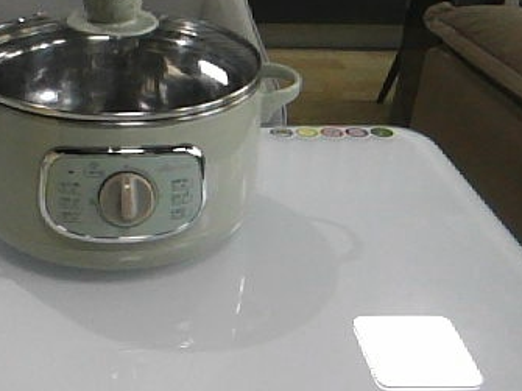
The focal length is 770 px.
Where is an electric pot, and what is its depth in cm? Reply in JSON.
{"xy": [109, 120], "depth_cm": 51.8}
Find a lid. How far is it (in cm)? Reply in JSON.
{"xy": [192, 58], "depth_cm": 58.9}
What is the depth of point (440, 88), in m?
1.582
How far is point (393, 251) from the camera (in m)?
0.656
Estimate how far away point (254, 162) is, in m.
0.619
